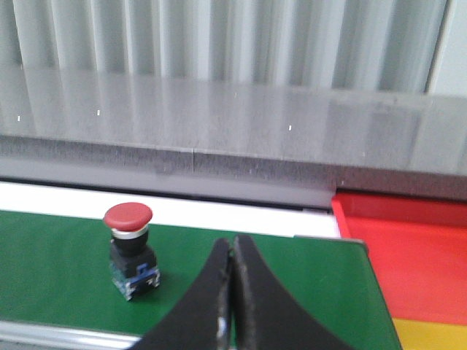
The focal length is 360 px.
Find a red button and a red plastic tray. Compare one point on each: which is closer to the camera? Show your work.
Red button: pixel (125, 216), depth ≈ 27.7 cm
Red plastic tray: pixel (414, 237), depth ≈ 51.6 cm
Depths: 27.7 < 51.6
Closer: red button
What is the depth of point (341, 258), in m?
0.364
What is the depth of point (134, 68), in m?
1.030
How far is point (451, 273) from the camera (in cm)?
44.8
